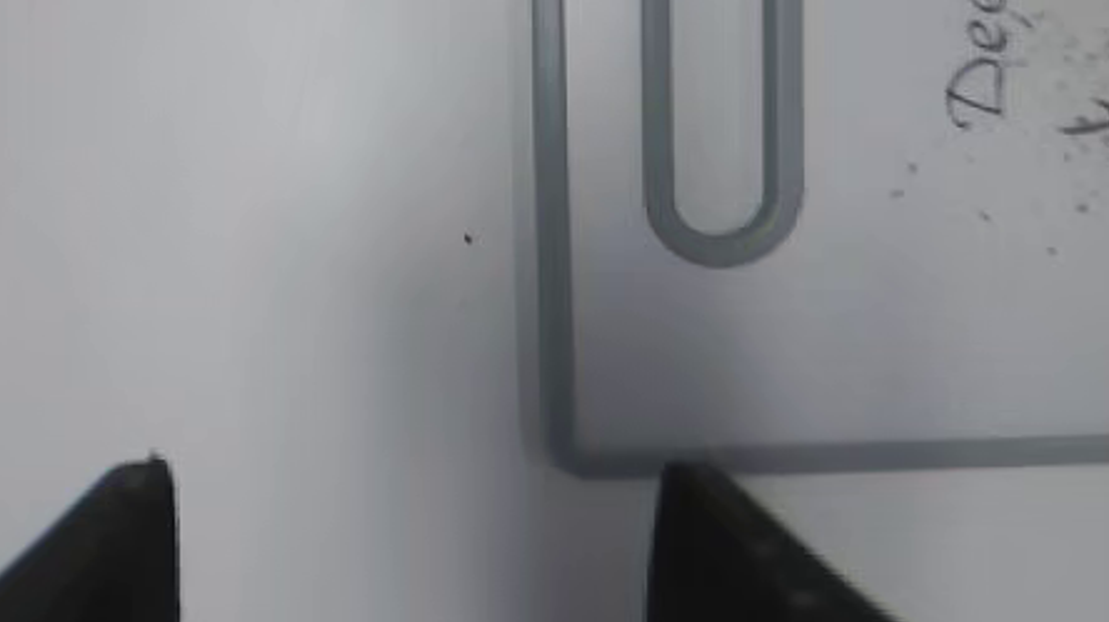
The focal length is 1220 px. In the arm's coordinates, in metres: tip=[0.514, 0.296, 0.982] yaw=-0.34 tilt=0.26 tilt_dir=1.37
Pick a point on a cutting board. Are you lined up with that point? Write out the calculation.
Cutting board: at (960, 306)
Where the gripper would land: (430, 269)
Gap right in the picture ≈ 0.137 m
Gap up in the picture ≈ -0.006 m
Picture right, in the arm's axes = (cos(yaw), sin(yaw)) = (cos(-0.34), sin(-0.34)) = (0.943, -0.333)
Picture up, in the arm's axes = (-sin(yaw), cos(yaw)) = (0.333, 0.943)
Move = gap right × picture right + gap up × picture up = 0.137 × (0.943, -0.333) + (-0.006) × (0.333, 0.943) = (0.127, -0.051) m
New position = tip + move = (0.514, 0.296) + (0.127, -0.051) = (0.641, 0.245) m
Length of the move = √(0.127² + (-0.051)²) = 0.137 m
Lined up (within 0.02 m)? 0.137 ≥ 0.02, so no
